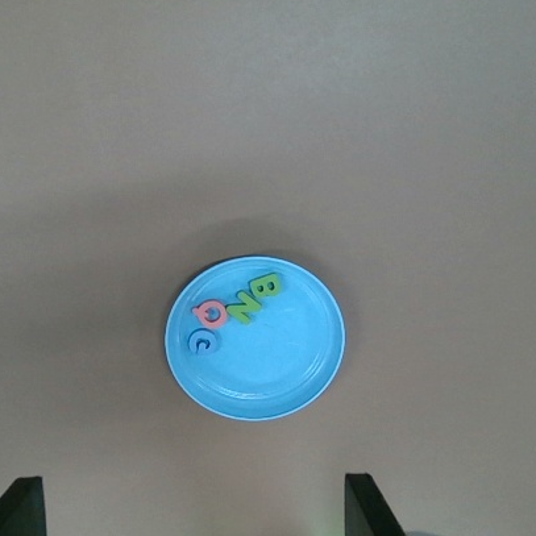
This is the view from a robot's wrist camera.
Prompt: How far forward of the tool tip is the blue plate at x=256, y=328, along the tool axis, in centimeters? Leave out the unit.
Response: 41.5

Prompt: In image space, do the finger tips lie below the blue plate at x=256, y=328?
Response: yes

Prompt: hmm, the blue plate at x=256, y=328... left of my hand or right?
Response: right

